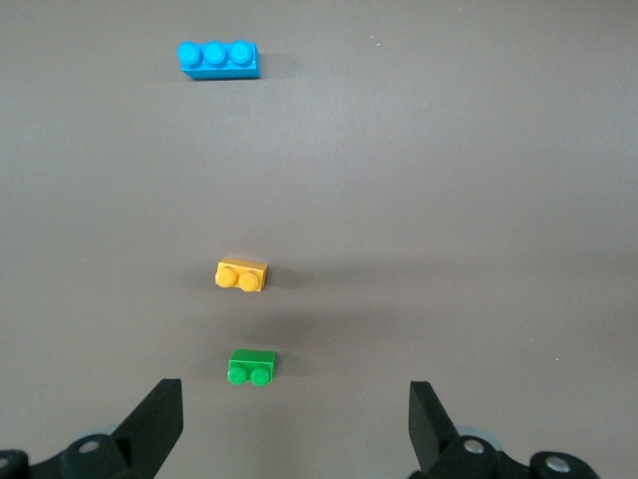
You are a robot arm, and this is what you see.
Between the point at (521, 217) and the point at (90, 441), the object deeper in the scene is the point at (521, 217).
The point at (380, 98) and the point at (205, 192) sit about 0.28 metres from each other.
The camera sees the point at (205, 192) at a depth of 0.55 metres.
The estimated distance from the point at (192, 179) to the point at (90, 441) is 0.47 metres.
Relative to the camera, the point at (380, 98) sits at a depth of 0.53 metres.
The z-distance from the camera to the point at (192, 179) is 0.54 metres.
The distance between the camera and the point at (451, 373) comes out to 0.59 metres.
